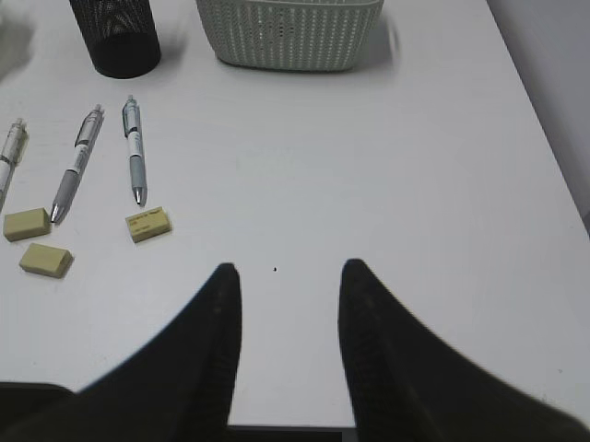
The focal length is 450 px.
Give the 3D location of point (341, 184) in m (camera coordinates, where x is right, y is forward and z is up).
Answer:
(0.043, 0.424, 0.019)

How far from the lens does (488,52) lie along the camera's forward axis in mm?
553

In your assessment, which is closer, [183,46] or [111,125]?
[111,125]

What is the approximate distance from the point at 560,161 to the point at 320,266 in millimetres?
293

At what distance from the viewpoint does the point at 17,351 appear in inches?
12.73

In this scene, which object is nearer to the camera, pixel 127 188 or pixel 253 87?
pixel 127 188

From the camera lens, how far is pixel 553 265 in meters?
0.39

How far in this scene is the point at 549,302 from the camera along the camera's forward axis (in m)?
0.36

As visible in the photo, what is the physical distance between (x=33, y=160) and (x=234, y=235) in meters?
0.20

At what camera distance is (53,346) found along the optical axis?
326mm

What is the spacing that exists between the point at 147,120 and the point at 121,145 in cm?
3.9

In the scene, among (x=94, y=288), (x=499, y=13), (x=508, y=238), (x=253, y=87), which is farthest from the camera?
(x=499, y=13)

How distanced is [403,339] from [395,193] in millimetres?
349

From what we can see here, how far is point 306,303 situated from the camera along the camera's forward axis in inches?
13.92

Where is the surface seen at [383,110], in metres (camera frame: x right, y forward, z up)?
(0.093, 0.486, 0.101)

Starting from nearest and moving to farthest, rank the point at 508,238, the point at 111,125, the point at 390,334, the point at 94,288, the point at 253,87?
1. the point at 390,334
2. the point at 94,288
3. the point at 508,238
4. the point at 111,125
5. the point at 253,87

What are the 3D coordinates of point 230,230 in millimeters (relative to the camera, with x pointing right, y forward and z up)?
(-56, 388, -23)

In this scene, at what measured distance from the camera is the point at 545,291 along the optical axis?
0.37 m

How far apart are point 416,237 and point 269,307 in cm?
14.2

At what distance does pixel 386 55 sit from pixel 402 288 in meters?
0.30

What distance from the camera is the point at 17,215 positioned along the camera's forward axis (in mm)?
376

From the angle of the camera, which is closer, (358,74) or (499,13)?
(358,74)

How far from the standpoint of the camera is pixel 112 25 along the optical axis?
0.45m
